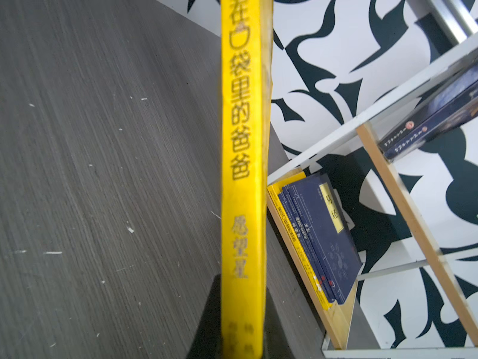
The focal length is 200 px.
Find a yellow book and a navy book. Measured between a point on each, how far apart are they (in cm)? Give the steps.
Yellow book: pixel (245, 15), depth ~ 5.6 cm
Navy book: pixel (311, 192), depth ~ 36.9 cm
Offset in the image plane ~ 12.9 cm
Depth offset = 36.9 - 5.6 = 31.3 cm
Distance = sqrt(offset in the image plane**2 + depth offset**2) = sqrt(12.9**2 + 31.3**2) = 33.9 cm
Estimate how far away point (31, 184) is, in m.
0.17
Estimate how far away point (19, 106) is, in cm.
18.1
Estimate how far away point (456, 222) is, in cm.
43.6
